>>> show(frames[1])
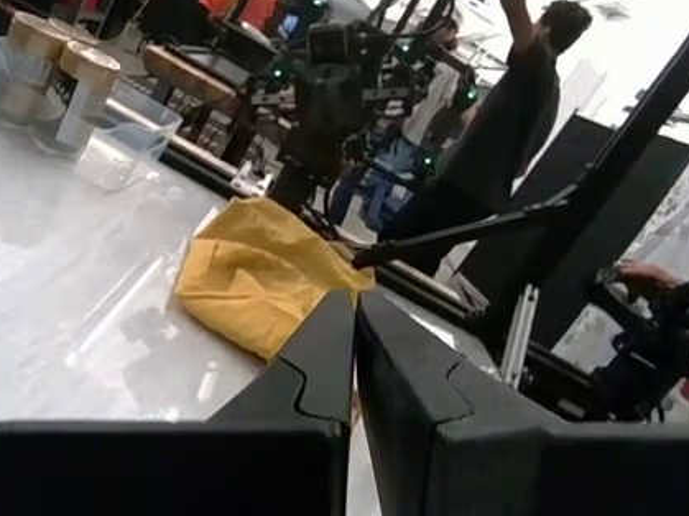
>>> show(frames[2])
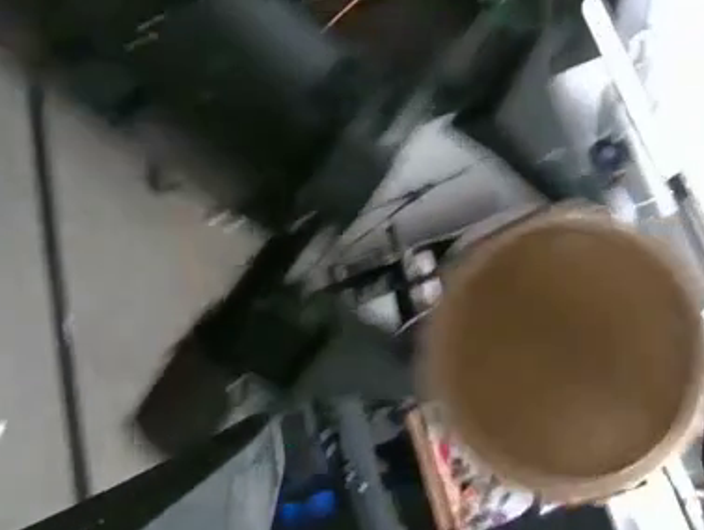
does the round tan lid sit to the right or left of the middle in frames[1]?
Left

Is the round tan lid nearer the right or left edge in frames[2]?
Right

